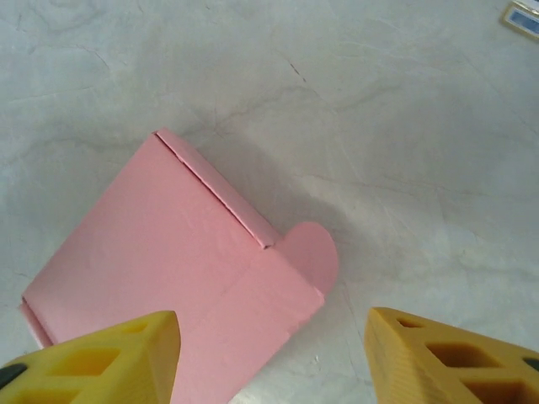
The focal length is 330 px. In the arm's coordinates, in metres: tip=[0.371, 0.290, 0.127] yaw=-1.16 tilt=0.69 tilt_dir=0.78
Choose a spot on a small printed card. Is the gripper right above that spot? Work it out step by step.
Small printed card: pixel (524, 17)
Spot straight below the gripper: (313, 299)
Offset right in the picture ≈ 0.114 m
Offset up in the picture ≈ 0.144 m
Picture right, in the arm's axes = (cos(yaw), sin(yaw)) = (cos(-1.16), sin(-1.16)) = (0.399, -0.917)
Picture up, in the arm's axes = (-sin(yaw), cos(yaw)) = (0.917, 0.399)
Move = offset right × picture right + offset up × picture up = 0.114 × (0.399, -0.917) + 0.144 × (0.917, 0.399) = (0.178, -0.047) m
Target = tip + move = (0.371, 0.290) + (0.178, -0.047) = (0.549, 0.243) m
Distance to move = √(0.178² + (-0.047)²) = 0.184 m
Lined up (within 0.02 m)? 0.184 ≥ 0.02, so no
